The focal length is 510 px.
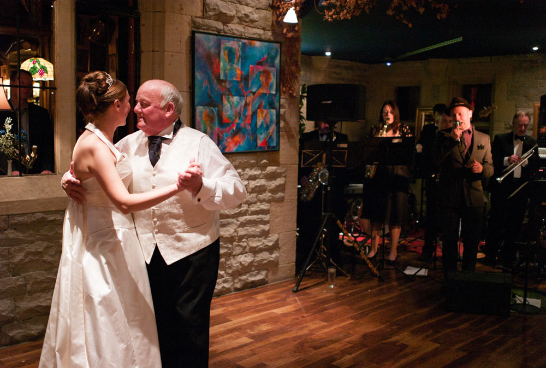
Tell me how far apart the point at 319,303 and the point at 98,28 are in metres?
2.99

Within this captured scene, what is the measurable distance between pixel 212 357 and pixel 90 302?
1.44m

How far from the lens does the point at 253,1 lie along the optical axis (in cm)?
477

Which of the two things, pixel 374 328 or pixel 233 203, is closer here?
pixel 233 203

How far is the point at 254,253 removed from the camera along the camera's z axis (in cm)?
501

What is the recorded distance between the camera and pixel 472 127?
4805 mm

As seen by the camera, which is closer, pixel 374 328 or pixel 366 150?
pixel 374 328

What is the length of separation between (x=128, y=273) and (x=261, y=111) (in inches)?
113

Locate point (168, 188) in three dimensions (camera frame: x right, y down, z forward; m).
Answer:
(-0.45, 0.02, 2.21)

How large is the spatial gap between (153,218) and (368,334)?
219 cm

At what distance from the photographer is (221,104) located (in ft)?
15.0

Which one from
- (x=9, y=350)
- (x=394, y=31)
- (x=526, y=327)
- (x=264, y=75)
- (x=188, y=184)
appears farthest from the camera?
(x=394, y=31)

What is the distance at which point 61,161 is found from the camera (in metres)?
3.70

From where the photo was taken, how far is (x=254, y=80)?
4.81 metres

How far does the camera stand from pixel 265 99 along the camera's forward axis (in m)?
4.93

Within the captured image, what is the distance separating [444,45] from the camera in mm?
7980

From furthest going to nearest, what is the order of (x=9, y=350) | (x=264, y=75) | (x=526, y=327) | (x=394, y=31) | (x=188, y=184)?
(x=394, y=31), (x=264, y=75), (x=526, y=327), (x=9, y=350), (x=188, y=184)

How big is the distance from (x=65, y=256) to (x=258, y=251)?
113 inches

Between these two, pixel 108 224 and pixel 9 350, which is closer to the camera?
pixel 108 224

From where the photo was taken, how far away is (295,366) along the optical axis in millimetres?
3332

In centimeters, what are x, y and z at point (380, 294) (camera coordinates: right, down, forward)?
(105, 107, 495)

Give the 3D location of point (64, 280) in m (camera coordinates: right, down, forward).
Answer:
(-0.93, 0.43, 2.27)

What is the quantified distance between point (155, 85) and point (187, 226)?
698 millimetres
